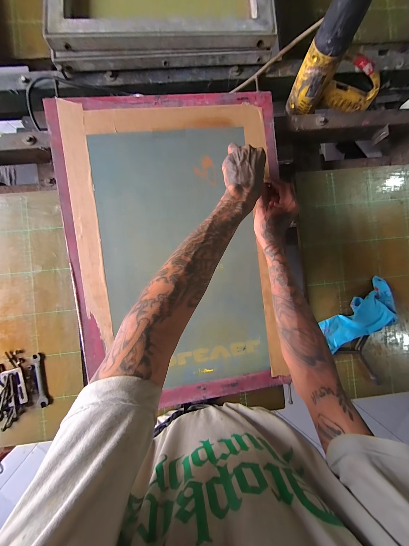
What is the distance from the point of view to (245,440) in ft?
0.90

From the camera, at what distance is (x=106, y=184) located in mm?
400

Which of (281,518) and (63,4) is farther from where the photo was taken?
(63,4)

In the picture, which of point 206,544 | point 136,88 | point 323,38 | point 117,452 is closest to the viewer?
point 117,452

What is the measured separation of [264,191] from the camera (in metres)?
0.40

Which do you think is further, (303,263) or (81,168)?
(303,263)

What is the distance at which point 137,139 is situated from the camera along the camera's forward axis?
40.1 centimetres

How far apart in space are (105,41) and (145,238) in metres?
0.41

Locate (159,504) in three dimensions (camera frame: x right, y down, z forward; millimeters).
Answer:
(-47, 243, 204)

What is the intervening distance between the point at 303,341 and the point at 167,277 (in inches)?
10.59

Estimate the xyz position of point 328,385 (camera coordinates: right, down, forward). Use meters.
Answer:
(0.187, 0.169, 0.293)

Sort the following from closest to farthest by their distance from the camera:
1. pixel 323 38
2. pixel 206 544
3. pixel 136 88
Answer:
pixel 206 544 < pixel 323 38 < pixel 136 88

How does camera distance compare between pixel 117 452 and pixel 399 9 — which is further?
pixel 399 9

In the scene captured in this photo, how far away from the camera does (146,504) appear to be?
0.643ft

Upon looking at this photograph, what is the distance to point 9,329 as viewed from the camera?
46.0 centimetres

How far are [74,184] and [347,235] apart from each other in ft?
2.13

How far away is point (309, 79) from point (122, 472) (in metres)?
0.68

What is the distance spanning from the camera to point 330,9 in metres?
0.33

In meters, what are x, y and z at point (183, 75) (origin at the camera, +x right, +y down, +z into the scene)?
(-0.049, -0.455, 0.448)

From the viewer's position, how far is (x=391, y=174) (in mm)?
508

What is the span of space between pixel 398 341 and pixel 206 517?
0.60 m

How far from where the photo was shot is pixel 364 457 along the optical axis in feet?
0.70

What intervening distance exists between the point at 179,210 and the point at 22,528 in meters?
0.43
